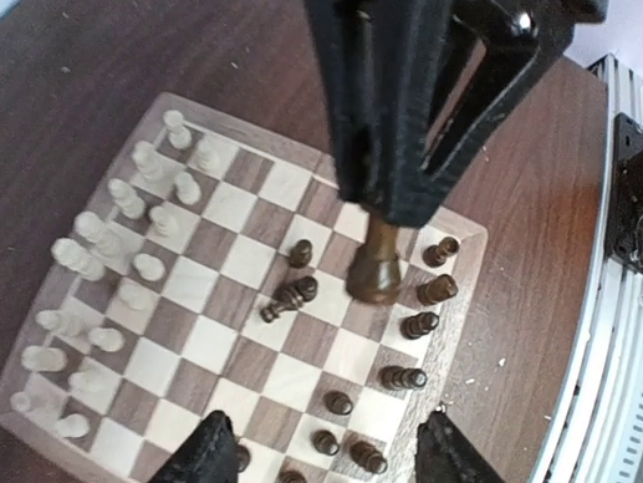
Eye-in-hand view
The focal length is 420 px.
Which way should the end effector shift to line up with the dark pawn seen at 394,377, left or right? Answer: Right
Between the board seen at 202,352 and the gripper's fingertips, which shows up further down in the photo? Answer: The gripper's fingertips
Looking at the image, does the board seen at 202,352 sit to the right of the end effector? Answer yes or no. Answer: No
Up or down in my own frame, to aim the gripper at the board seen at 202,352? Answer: Down
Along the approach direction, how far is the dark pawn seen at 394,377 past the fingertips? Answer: Approx. 12.1 cm
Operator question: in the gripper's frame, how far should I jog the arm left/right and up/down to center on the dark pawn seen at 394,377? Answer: 4.3 cm right and 10.8 cm down
